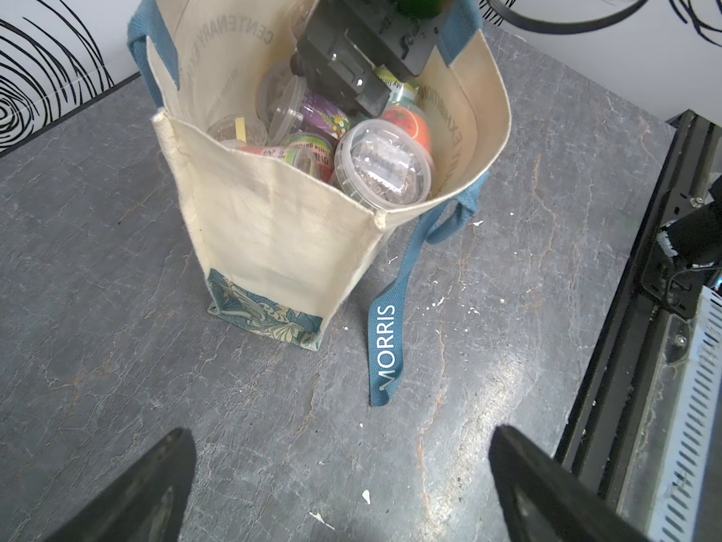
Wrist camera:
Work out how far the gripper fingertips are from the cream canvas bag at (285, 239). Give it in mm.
127
